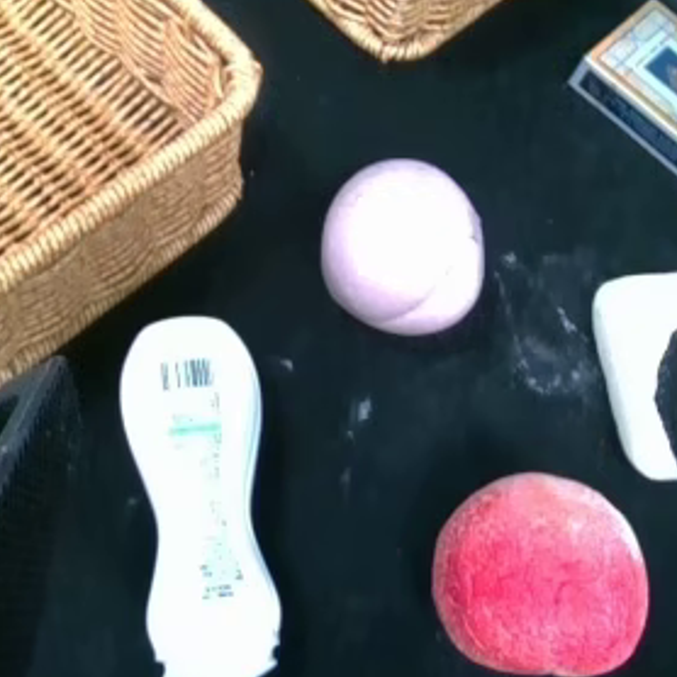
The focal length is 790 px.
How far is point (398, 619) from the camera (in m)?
0.286
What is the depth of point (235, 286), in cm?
32.4
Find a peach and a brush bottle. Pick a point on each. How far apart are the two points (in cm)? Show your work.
Peach: at (539, 575), depth: about 23.4 cm
Brush bottle: at (203, 524), depth: about 25.2 cm
Difference in the image plane: about 10.3 cm
Depth difference = 25.2 - 23.4 = 1.8 cm
Straight-line distance = sqrt(difference in the image plane^2 + depth difference^2) = sqrt(10.3^2 + 1.8^2) = 10.5 cm
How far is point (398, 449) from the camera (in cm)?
30.9
